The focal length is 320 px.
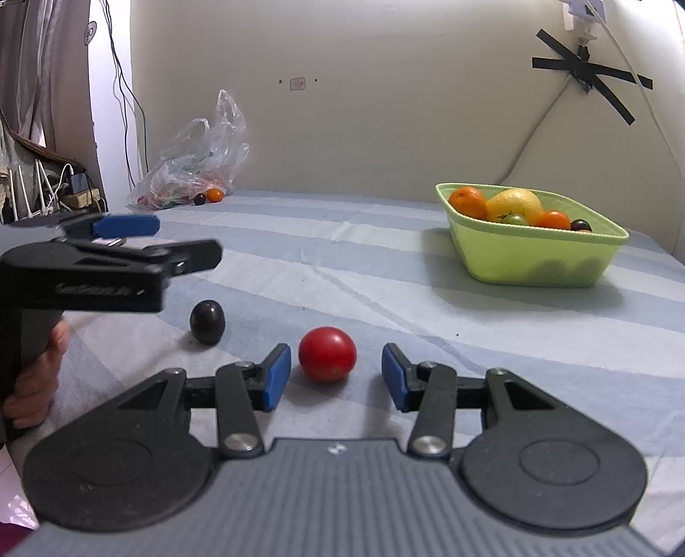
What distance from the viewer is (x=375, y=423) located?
13.4cm

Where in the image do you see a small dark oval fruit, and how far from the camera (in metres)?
[208, 321], 0.186 metres

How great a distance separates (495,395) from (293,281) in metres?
0.204

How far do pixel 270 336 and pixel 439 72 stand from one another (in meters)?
0.465

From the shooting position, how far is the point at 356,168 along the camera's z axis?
0.546 m

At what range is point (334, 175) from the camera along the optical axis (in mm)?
569

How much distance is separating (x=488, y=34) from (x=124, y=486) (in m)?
0.578

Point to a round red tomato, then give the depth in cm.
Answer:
(327, 353), 13.4 cm

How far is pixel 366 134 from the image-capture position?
0.510 m

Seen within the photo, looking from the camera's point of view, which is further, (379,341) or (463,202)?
(463,202)

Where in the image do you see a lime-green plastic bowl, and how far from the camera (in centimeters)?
[535,261], 20.5 centimeters

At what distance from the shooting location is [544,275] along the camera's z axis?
0.696 ft

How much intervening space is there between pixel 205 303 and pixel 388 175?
1.386 ft

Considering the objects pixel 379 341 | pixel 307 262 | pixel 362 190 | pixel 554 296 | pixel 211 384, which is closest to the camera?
pixel 211 384

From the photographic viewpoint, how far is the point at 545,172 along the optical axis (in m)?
0.404

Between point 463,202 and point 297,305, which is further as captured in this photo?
point 463,202

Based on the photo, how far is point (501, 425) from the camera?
0.057 meters

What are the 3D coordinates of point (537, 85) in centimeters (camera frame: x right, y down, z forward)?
(30.8, -28.9, 34.9)

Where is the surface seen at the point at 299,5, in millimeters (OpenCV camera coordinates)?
(-67, -503, 432)

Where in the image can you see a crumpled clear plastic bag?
(194,165)

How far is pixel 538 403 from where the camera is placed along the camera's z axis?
0.067 meters
